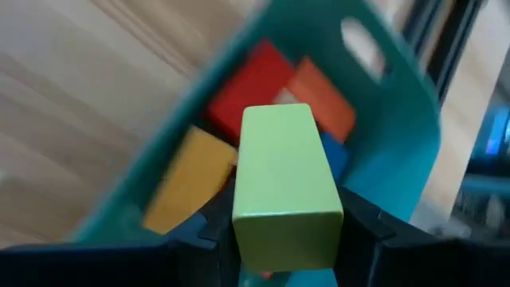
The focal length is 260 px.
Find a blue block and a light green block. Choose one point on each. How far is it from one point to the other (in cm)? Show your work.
Blue block: at (337, 154), depth: about 19.8 cm
Light green block: at (288, 215), depth: about 7.0 cm
Gap in the image plane: about 5.3 cm
Depth gap = 19.8 - 7.0 = 12.8 cm
Total distance = sqrt(gap in the image plane^2 + depth gap^2) = sqrt(5.3^2 + 12.8^2) = 13.9 cm
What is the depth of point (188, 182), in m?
0.146
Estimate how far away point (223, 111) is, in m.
0.155
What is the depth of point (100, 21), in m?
0.157
